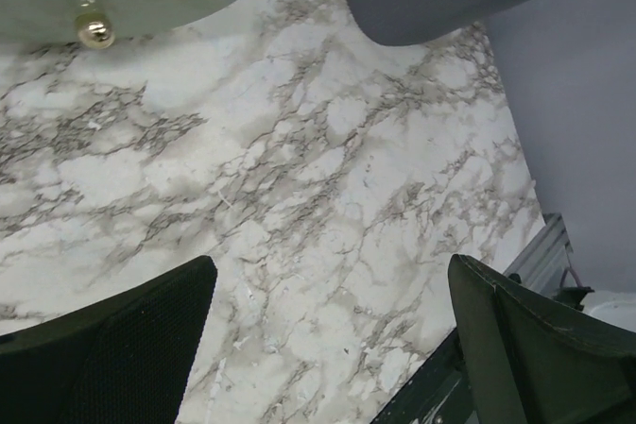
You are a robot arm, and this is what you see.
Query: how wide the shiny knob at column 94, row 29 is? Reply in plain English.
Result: A gripper closing on the shiny knob at column 94, row 29 needs an opening of about 2.2 centimeters.
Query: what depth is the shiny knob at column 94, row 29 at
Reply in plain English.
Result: From the viewpoint of this photo, the shiny knob at column 94, row 29 is 27.0 centimeters away.
